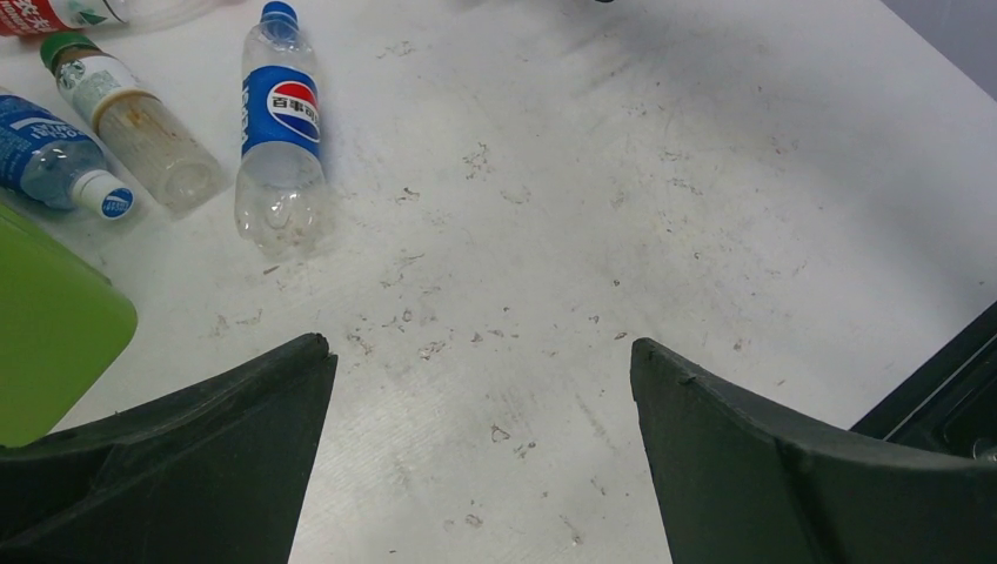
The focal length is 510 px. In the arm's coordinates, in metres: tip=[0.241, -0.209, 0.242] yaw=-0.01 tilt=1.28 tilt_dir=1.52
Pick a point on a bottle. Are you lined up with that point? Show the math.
Bottle: pixel (53, 165)
Where the gripper would land if lowered vertically: (454, 437)
Offset right in the image ≈ -0.289 m
Offset up in the image ≈ 0.171 m
Image right, in the arm's axes = (cos(yaw), sin(yaw)) = (cos(-0.01), sin(-0.01)) = (1.000, -0.010)
Image up, in the arm's axes = (-sin(yaw), cos(yaw)) = (0.010, 1.000)
Move = offset right * image right + offset up * image up = -0.289 * (1.000, -0.010) + 0.171 * (0.010, 1.000) = (-0.287, 0.174) m
Target = tip + move = (0.241, -0.209) + (-0.287, 0.174) = (-0.046, -0.035) m
Distance to move = sqrt((-0.287)^2 + 0.174^2) = 0.336 m
Lined up (within 0.02 m)? 0.336 >= 0.02, so no
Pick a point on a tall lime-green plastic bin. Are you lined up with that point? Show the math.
Tall lime-green plastic bin: pixel (67, 316)
Where the gripper would land if lowered vertically: (454, 437)
Offset right in the image ≈ -0.237 m
Offset up in the image ≈ 0.058 m
Image right, in the arm's axes = (cos(yaw), sin(yaw)) = (cos(-0.01), sin(-0.01)) = (1.000, -0.010)
Image up, in the arm's axes = (-sin(yaw), cos(yaw)) = (0.010, 1.000)
Move = offset right * image right + offset up * image up = -0.237 * (1.000, -0.010) + 0.058 * (0.010, 1.000) = (-0.236, 0.060) m
Target = tip + move = (0.241, -0.209) + (-0.236, 0.060) = (0.005, -0.149) m
Distance to move = sqrt((-0.236)^2 + 0.060^2) = 0.244 m
Lined up (within 0.02 m)? 0.244 >= 0.02, so no
